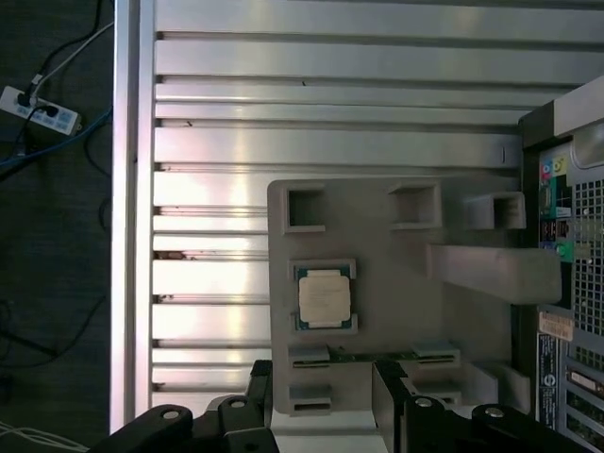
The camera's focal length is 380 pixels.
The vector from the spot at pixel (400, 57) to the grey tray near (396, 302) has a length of 8.8 inches.
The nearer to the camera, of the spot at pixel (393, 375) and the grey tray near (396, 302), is the spot at pixel (393, 375).
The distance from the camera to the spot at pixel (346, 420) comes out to 13.3 inches.
